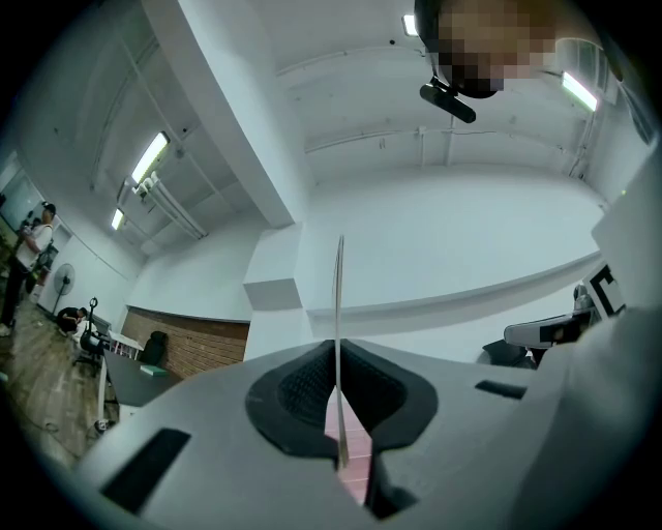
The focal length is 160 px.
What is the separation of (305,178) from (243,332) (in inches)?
63.99

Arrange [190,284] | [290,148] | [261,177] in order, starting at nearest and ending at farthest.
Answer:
[261,177]
[290,148]
[190,284]

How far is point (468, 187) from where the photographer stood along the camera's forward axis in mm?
1211

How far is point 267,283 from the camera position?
943 millimetres

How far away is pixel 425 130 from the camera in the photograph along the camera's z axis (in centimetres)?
118.6

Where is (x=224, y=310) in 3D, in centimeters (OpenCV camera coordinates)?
(-94.7, 40.8, 118.9)

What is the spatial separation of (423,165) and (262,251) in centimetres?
205.2

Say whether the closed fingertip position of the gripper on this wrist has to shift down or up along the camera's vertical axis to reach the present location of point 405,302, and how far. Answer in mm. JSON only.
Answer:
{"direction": "down", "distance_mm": 177}

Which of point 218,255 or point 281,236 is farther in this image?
point 218,255

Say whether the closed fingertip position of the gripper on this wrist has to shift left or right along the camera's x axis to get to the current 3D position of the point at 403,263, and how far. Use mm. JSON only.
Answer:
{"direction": "right", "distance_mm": 453}

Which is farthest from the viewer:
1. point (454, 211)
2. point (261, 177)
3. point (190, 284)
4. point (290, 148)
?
point (190, 284)

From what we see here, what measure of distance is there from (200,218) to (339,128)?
2.67 m

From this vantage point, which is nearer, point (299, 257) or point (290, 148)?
point (299, 257)

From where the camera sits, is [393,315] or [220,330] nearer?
[393,315]

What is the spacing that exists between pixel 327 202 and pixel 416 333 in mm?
1427

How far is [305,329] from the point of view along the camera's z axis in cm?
91.4

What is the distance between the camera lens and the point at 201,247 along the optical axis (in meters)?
2.00

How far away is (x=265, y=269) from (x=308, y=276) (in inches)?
11.81

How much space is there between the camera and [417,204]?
4.061ft

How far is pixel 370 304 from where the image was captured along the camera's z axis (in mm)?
874

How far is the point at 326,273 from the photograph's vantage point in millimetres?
1075

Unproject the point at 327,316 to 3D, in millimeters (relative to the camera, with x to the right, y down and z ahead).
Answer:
(-37, 367, 1057)

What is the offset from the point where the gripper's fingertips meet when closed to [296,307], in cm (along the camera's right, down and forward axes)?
(-23.7, 22.6, 84.0)

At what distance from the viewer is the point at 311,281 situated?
1072mm

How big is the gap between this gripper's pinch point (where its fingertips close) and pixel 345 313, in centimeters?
93.3

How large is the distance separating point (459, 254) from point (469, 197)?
2.503ft

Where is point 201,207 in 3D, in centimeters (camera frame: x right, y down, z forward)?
(-218.3, -93.4, 206.4)
